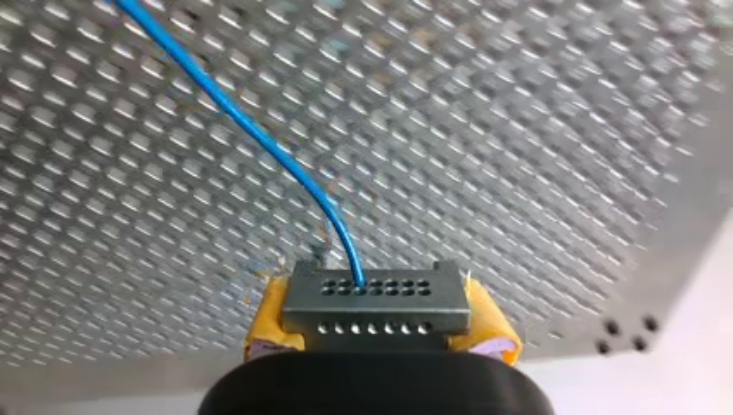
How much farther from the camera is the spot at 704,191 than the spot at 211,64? 71 mm
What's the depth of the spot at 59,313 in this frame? 359 mm
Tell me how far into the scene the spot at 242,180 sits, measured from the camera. 284 mm
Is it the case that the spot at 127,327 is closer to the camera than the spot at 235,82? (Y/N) N
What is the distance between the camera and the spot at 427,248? 331 mm
